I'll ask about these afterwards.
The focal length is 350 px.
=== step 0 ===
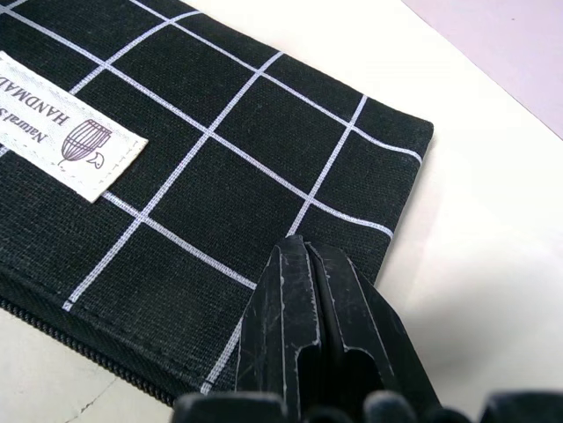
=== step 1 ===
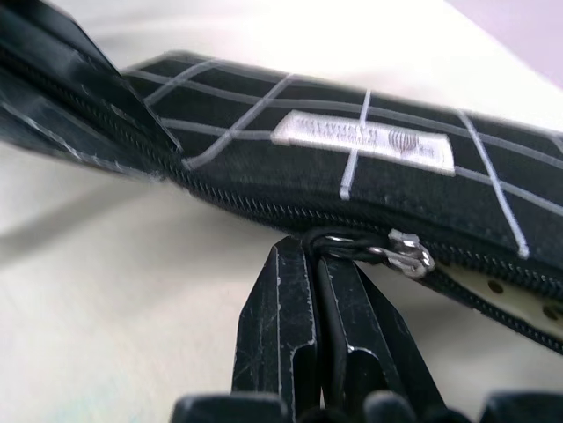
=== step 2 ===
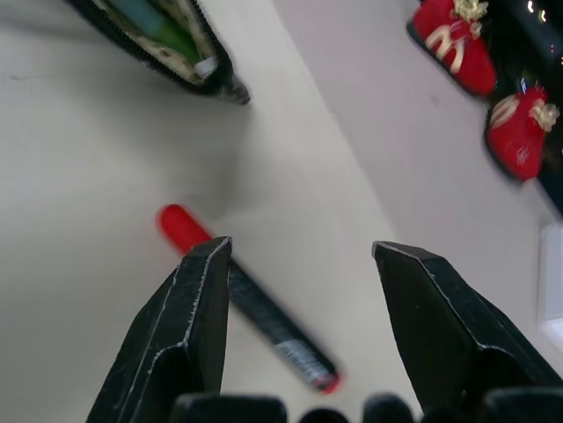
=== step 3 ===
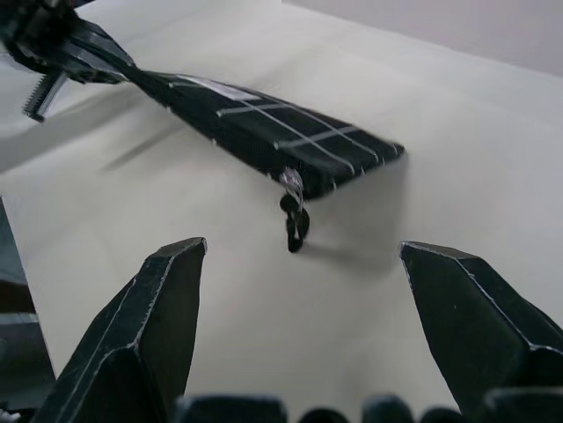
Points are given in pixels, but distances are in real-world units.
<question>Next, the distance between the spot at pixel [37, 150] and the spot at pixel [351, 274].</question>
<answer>Around 12.6 inches, point to point.</answer>
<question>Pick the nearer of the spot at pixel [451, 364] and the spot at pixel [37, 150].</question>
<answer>Looks like the spot at pixel [451, 364].</answer>
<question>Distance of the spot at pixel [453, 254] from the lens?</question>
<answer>The camera is 3.1 inches from the spot at pixel [453, 254].</answer>
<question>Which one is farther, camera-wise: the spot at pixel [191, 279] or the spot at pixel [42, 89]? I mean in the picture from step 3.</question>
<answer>Farther: the spot at pixel [42, 89]</answer>
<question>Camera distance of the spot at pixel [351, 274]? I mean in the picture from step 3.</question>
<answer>It's 7.6 inches away.</answer>
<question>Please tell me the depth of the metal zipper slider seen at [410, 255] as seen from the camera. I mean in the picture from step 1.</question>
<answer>Estimated at 3.1 inches.</answer>
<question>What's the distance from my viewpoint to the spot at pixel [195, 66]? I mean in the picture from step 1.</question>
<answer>Approximately 5.6 inches.</answer>
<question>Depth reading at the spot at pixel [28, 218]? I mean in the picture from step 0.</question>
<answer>I'd estimate 3.5 inches.</answer>
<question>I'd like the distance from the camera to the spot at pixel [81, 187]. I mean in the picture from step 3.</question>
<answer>I'd say 11.3 inches.</answer>
